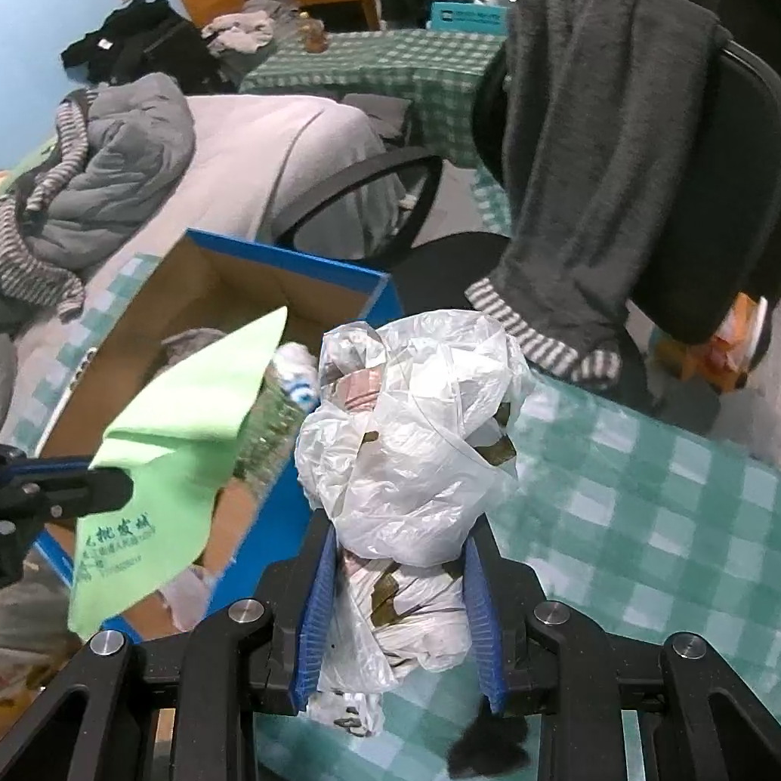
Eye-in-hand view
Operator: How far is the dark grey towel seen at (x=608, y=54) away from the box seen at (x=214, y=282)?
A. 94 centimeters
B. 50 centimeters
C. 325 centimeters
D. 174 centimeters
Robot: B
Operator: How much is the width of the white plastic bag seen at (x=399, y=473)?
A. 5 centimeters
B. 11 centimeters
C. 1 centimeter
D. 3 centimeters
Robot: A
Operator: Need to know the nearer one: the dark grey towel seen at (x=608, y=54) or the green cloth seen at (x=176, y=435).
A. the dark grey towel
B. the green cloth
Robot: B
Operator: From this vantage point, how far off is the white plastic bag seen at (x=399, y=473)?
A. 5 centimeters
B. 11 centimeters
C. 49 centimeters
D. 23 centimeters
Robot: B
